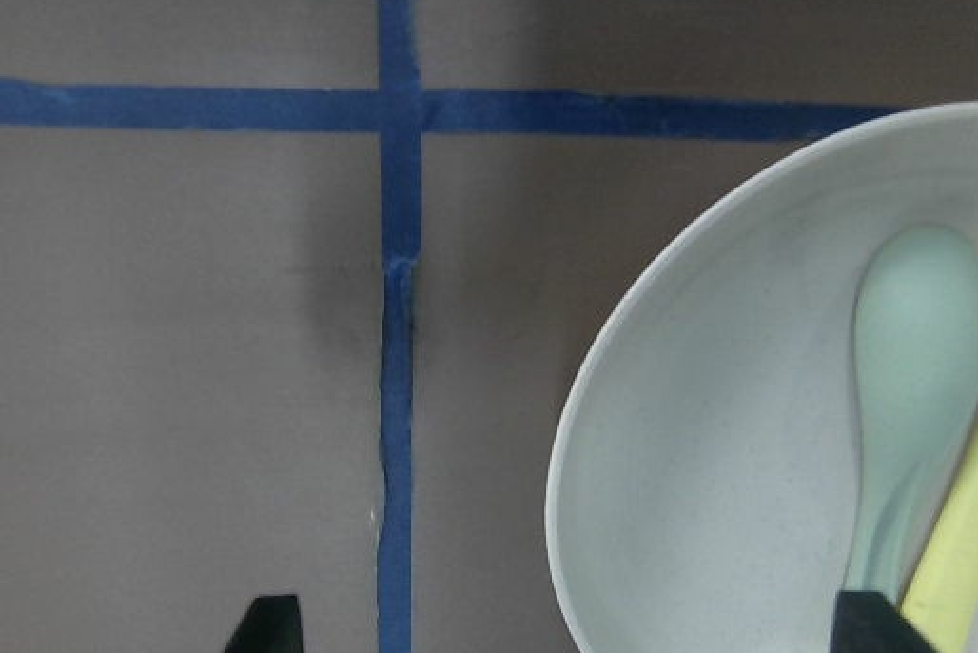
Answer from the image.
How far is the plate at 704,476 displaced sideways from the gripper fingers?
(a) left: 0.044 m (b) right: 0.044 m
(b) right: 0.044 m
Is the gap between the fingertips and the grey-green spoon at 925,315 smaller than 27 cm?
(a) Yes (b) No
(a) Yes
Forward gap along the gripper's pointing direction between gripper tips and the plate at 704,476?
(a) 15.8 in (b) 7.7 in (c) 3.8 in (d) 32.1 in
(c) 3.8 in
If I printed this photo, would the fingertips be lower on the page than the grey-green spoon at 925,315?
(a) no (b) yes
(b) yes
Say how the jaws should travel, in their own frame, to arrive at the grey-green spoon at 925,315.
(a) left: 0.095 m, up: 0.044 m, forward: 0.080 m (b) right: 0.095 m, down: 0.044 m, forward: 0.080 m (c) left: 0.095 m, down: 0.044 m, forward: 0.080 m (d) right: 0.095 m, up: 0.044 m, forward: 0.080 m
(d) right: 0.095 m, up: 0.044 m, forward: 0.080 m
